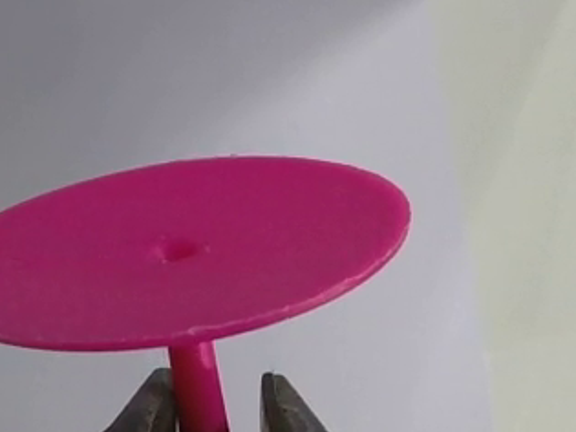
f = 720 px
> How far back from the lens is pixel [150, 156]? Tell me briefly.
From where the picture was taken, pixel [150, 156] is about 0.815m away.
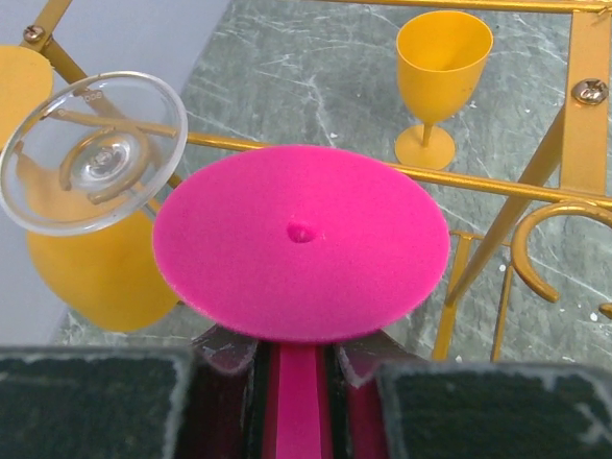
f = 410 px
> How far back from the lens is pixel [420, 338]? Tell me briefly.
From where the picture was taken, pixel [420, 338] is about 0.421m away.
